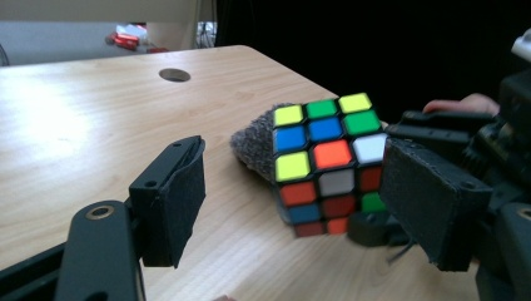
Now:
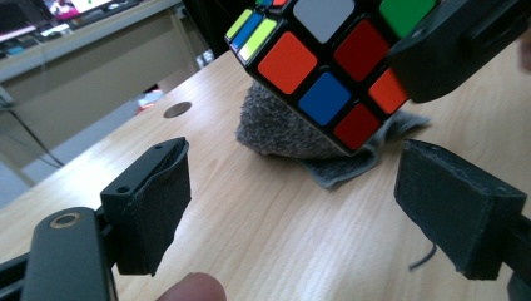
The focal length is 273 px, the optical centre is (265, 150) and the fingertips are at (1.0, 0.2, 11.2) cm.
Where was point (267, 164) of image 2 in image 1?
[242, 175]
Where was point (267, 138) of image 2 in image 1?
[259, 158]
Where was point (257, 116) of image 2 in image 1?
[262, 136]
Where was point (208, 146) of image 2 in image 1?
[194, 128]
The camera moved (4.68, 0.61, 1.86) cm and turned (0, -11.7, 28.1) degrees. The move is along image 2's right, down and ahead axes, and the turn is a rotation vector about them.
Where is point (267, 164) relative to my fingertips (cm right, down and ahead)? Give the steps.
Match in image 1: (242, 175)
Lens distortion: small
Without the rotation = (242, 175) rotated by (0, 11.7, -28.1) degrees = (310, 170)
Parallax in x = 310 - 267 = 43 px
Pixels from centre = 310 - 265 = 45 px
Depth = (focal length * move right - pixels from centre * move ahead) / parallax = (273 * 4.68 - 45 * 1.86) / 43 = (1277.64 - 83.7) / 43 = 1193.94 / 43 = 27.8 cm
Right of the camera = (x - centre x) * depth / focal length = (267 - 265) * 27.8 / 273 = 0.2 cm
Down from the camera = (y - centre y) * depth / focal length = (164 - 150) * 27.8 / 273 = 1.4 cm
From the fingertips = (right, down, depth) - fingertips = (0.2, 1.4, 27.8) - (1.0, 0.2, 11.2) = (-0.8, 1.2, 16.6) cm
Between the fingers? no
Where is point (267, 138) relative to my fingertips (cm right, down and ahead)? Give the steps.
Match in image 1: (259, 158)
Lens distortion: small
Without the rotation = (259, 158) rotated by (0, 11.7, -28.1) degrees = (318, 146)
Parallax in x = 318 - 267 = 51 px
Pixels from centre = 318 - 265 = 53 px
Depth = (focal length * move right - pixels from centre * move ahead) / parallax = (273 * 4.68 - 53 * 1.86) / 51 = (1277.64 - 98.58) / 51 = 1179.06 / 51 = 23.1 cm
Right of the camera = (x - centre x) * depth / focal length = (267 - 265) * 23.1 / 273 = 0.2 cm
Down from the camera = (y - centre y) * depth / focal length = (138 - 150) * 23.1 / 273 = -1.0 cm
From the fingertips = (right, down, depth) - fingertips = (0.2, -1.0, 23.1) - (1.0, 0.2, 11.2) = (-0.8, -1.2, 11.9) cm
Between the fingers? no
